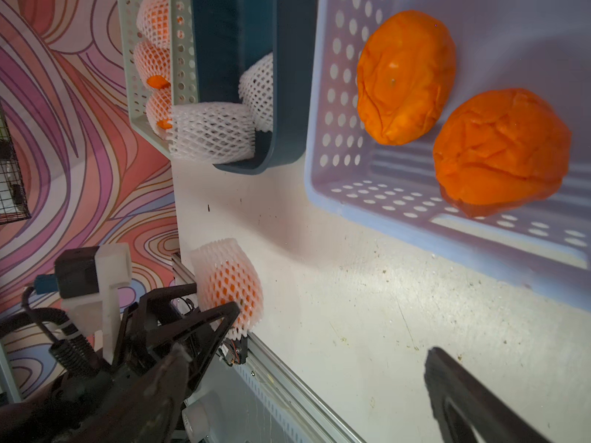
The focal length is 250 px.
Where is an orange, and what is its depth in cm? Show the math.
Position in the image: (407, 59)
Edges: (357, 77), (454, 77)
Size in pixels = 454 - 357 = 97 px
Physical size ≈ 6.4 cm
Depth = focal length × physical size / size in pixels = 250 × 6.4 / 97 = 16.5 cm
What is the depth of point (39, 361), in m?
0.595
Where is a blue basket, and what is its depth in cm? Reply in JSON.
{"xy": [585, 246], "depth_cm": 12.6}
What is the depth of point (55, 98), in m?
0.519
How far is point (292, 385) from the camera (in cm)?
41.1
